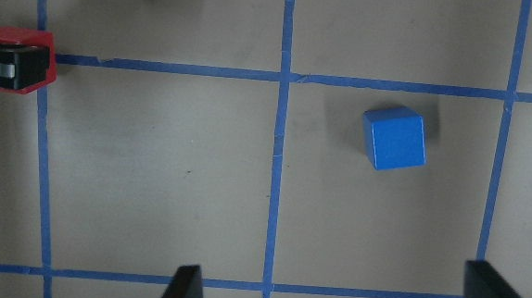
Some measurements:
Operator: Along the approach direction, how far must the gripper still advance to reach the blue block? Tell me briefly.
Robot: About 247 mm along the axis.
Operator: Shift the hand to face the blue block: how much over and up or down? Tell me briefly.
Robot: 77 mm to the right and 17 mm up.
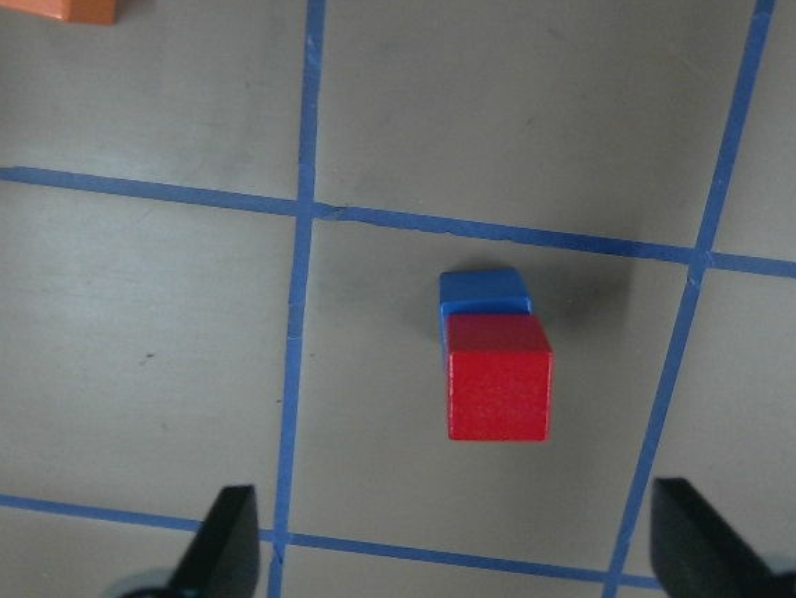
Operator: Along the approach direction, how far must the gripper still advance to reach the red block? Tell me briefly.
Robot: About 144 mm along the axis.
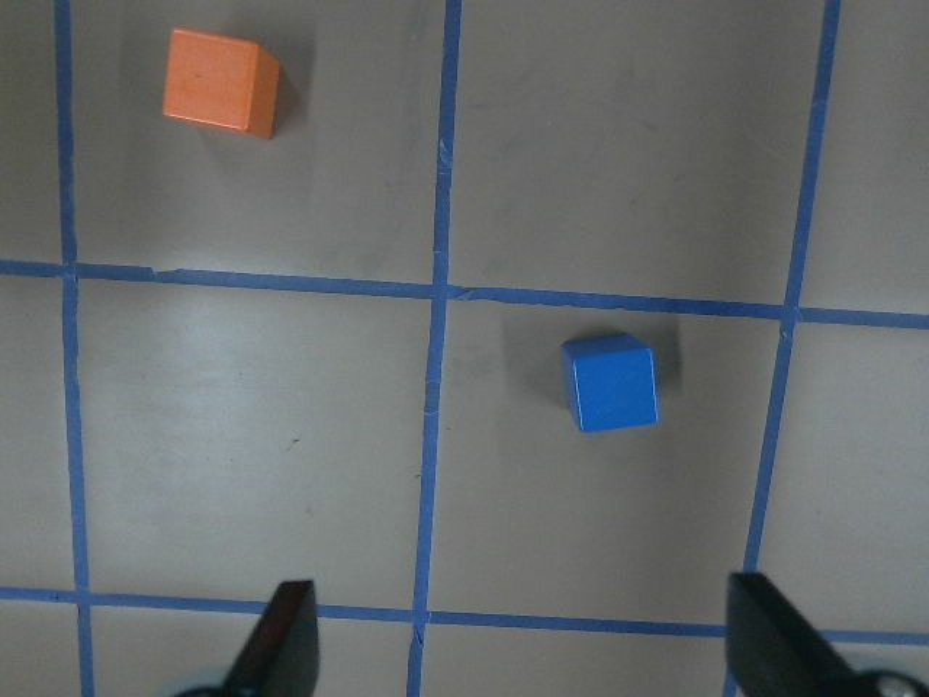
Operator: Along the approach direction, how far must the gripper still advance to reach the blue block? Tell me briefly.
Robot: About 253 mm along the axis.
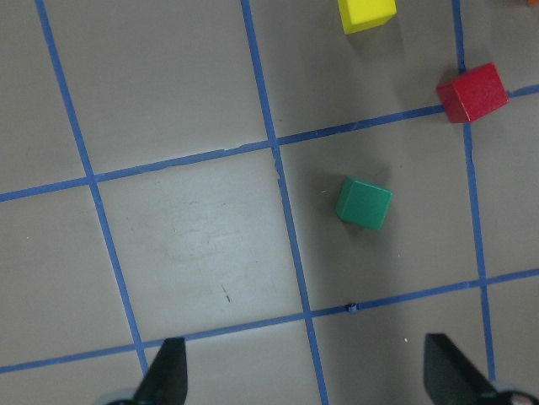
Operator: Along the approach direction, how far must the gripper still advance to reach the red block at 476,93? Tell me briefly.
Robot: About 286 mm along the axis.
